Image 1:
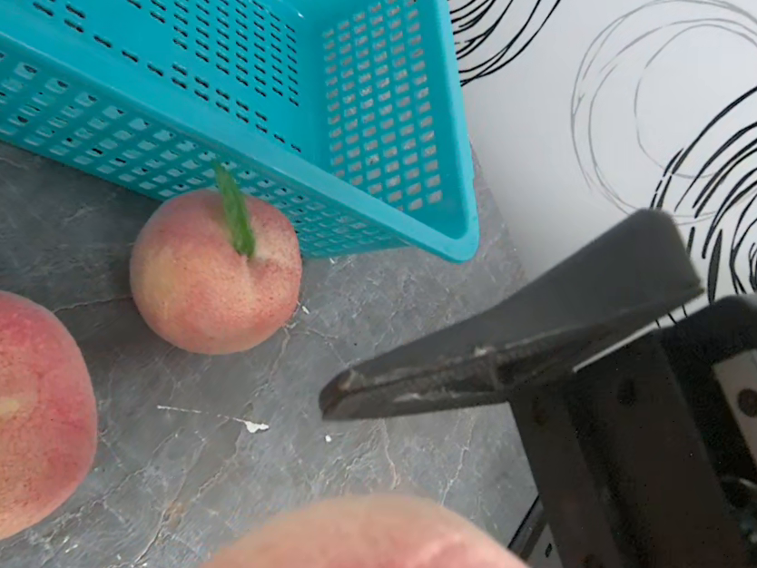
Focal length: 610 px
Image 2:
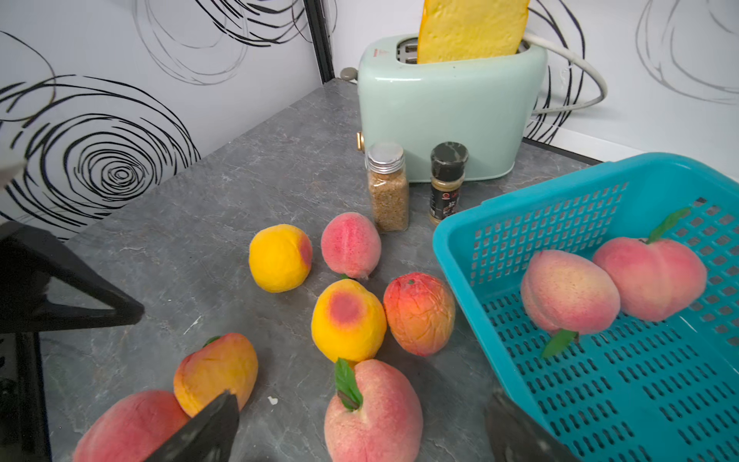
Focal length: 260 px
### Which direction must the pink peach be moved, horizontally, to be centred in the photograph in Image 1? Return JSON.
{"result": "right"}

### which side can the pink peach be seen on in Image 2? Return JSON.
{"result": "right"}

